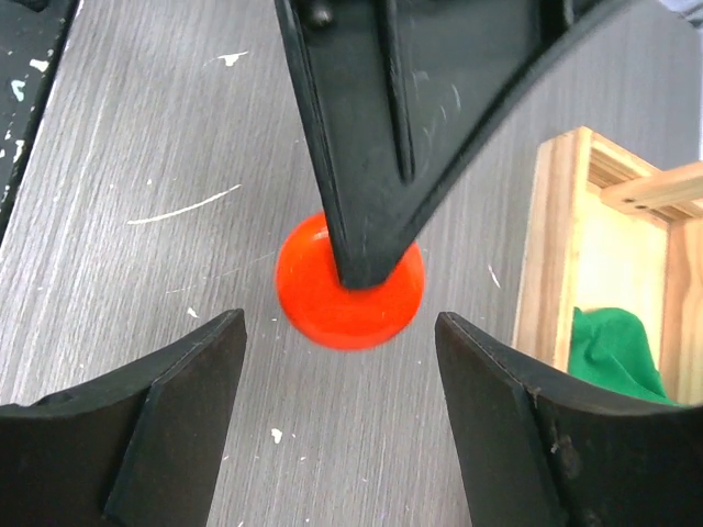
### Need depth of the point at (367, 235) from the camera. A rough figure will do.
That's 5 in.

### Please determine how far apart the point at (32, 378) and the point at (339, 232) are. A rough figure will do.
Estimated: 10 in.

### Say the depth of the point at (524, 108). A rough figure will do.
Looks like 17 in.

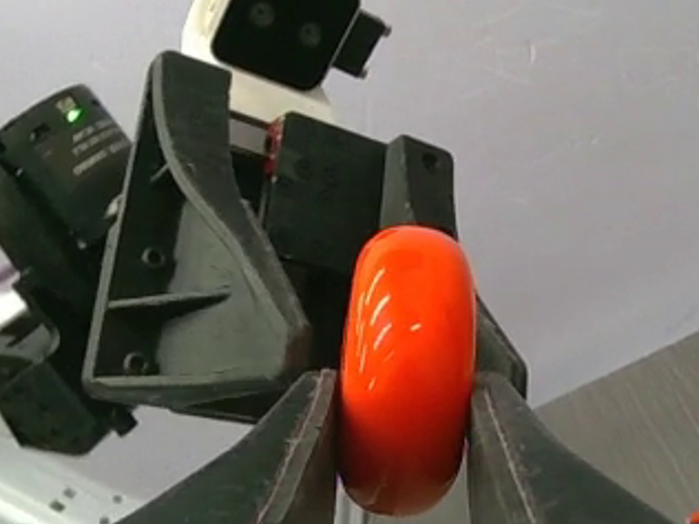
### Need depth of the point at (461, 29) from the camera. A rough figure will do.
That's 27 in.

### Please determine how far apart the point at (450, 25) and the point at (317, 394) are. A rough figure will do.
Estimated: 23 in.

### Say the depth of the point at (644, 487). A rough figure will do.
Looks like 22 in.

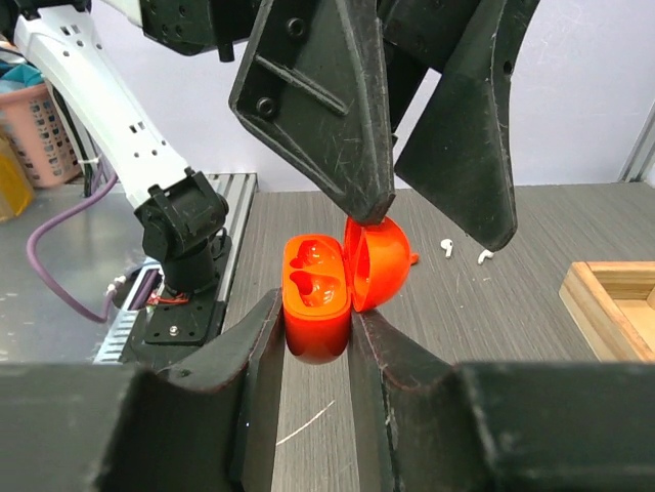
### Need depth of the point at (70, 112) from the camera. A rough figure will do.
That's 26 in.

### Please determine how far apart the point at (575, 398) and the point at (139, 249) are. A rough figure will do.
Estimated: 25 in.

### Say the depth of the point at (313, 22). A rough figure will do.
Looks like 5 in.

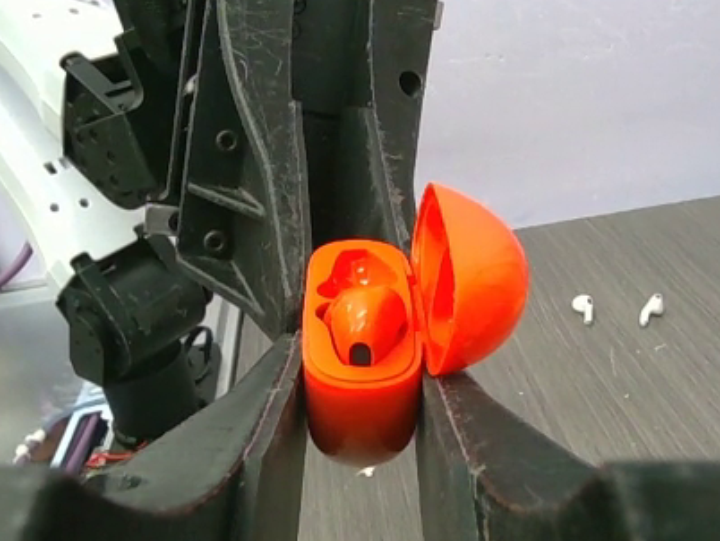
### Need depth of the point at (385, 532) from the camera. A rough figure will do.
That's 16 in.

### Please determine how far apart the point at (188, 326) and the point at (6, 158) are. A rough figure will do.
Estimated: 6 in.

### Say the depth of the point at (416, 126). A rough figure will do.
Looks like 8 in.

